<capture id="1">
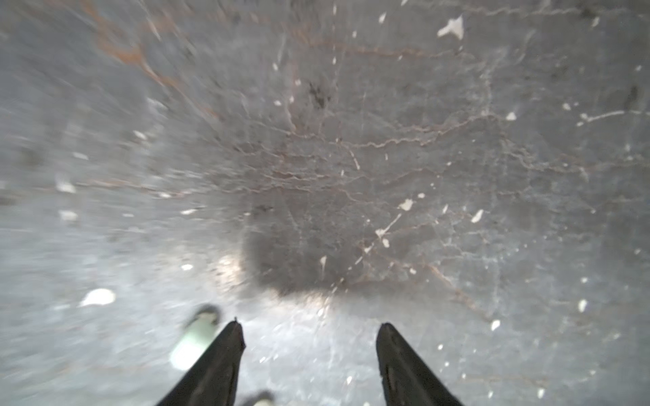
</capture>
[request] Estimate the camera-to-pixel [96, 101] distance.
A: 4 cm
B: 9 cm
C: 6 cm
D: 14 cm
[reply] B
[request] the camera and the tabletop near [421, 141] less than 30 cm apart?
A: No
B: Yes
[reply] B
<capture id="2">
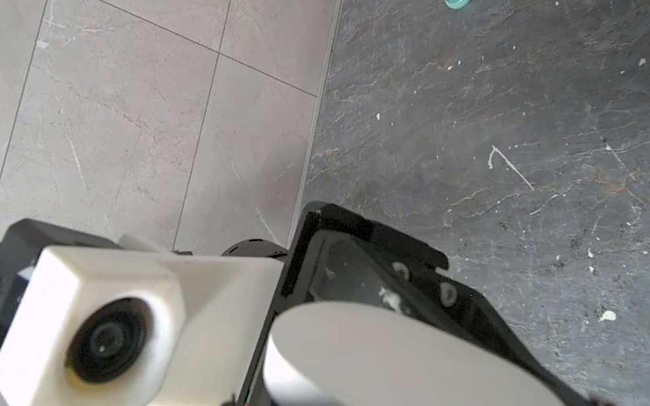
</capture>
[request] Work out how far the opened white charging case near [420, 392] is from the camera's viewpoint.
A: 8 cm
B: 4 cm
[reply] A
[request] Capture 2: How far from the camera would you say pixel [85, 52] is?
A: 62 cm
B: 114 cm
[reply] A
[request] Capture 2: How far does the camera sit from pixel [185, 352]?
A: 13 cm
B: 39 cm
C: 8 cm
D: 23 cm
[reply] A
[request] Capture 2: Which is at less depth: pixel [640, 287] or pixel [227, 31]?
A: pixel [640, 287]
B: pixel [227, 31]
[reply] A
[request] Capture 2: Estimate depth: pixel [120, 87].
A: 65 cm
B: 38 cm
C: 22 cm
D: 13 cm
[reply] A
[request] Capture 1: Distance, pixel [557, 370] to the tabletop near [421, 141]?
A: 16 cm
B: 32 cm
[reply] A
